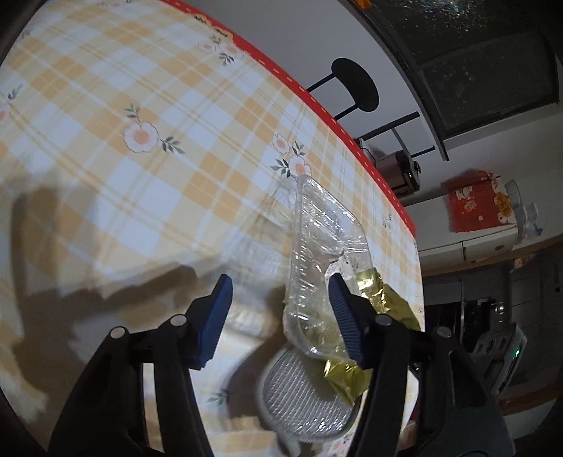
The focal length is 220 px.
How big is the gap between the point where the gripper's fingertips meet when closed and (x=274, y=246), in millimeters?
74

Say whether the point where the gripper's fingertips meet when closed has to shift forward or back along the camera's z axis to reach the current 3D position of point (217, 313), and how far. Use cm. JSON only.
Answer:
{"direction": "back", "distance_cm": 4.1}

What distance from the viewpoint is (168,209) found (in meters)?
0.143

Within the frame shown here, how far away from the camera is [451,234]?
126.7 cm

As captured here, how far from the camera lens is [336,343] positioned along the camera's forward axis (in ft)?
0.501

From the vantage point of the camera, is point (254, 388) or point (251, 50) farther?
point (251, 50)

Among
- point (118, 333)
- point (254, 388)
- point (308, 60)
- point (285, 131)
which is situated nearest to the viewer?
point (118, 333)

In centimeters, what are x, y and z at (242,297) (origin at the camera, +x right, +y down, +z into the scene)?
(-3.2, 5.9, 16.8)

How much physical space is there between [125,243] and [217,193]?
8.6 centimetres

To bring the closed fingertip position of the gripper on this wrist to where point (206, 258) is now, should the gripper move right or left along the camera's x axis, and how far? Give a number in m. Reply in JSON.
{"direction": "left", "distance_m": 0.057}

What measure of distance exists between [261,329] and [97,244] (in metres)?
0.145

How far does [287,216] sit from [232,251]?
75 mm

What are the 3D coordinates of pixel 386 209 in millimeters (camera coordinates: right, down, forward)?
(221, -34, 422)

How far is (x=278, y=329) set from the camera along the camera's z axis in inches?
7.18

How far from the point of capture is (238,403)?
135mm

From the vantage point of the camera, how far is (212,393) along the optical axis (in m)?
0.125

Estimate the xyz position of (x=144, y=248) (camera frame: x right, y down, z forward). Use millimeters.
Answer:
(-93, 15, 126)

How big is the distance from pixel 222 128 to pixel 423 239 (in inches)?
68.30

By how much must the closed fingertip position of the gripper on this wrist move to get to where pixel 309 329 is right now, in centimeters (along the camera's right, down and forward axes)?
(2.1, 4.6, 2.4)

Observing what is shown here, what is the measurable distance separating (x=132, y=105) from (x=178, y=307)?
0.170 meters

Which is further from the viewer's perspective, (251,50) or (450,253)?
(450,253)

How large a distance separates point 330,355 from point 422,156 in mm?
1645

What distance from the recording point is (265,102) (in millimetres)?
243

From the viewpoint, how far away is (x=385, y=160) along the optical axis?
114.4cm

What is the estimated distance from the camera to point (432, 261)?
4.839 feet

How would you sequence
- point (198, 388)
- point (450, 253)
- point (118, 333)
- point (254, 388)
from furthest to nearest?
point (450, 253) → point (254, 388) → point (198, 388) → point (118, 333)

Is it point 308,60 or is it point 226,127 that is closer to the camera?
point 226,127
